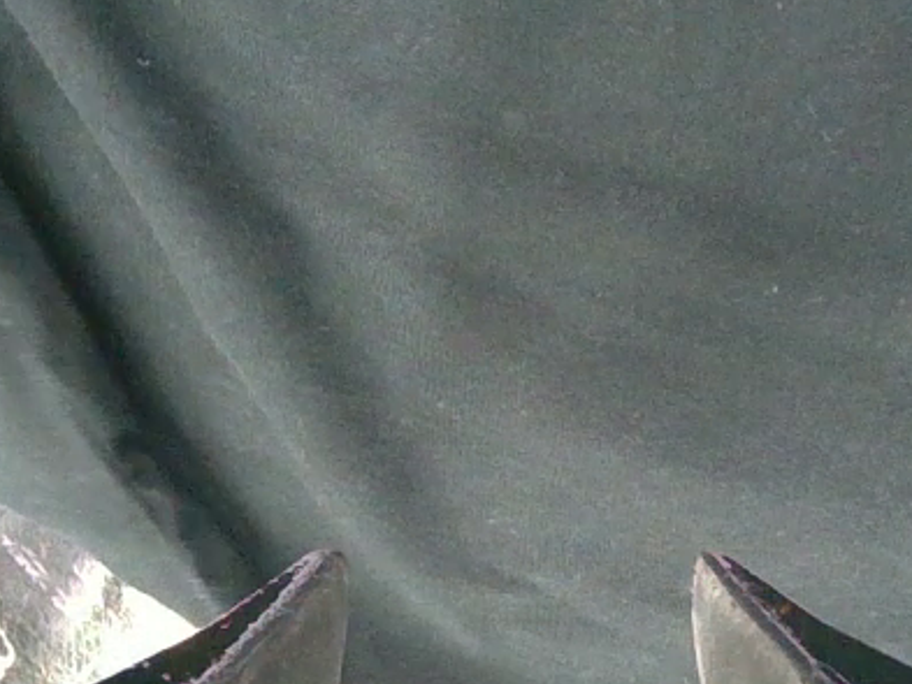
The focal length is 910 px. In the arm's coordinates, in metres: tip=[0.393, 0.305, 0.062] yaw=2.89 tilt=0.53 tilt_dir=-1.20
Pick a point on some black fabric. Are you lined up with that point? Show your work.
Black fabric: at (509, 246)
Spot straight below the gripper: (590, 456)
Error right in the image ~ -0.017 m
Error up in the image ~ 0.043 m
Image right, in the arm's axes = (cos(yaw), sin(yaw)) = (cos(2.89), sin(2.89)) = (-0.969, 0.249)
Image up, in the arm's axes = (-sin(yaw), cos(yaw)) = (-0.249, -0.969)
Move = error right * image right + error up * image up = -0.017 * (-0.969, 0.249) + 0.043 * (-0.249, -0.969) = (0.006, -0.046) m
Goal = tip + move = (0.393, 0.305) + (0.006, -0.046) = (0.399, 0.259) m
Length of the move = sqrt(0.006**2 + (-0.046)**2) = 0.046 m
Lined up (within 0.02 m)? 0.046 >= 0.02, so no
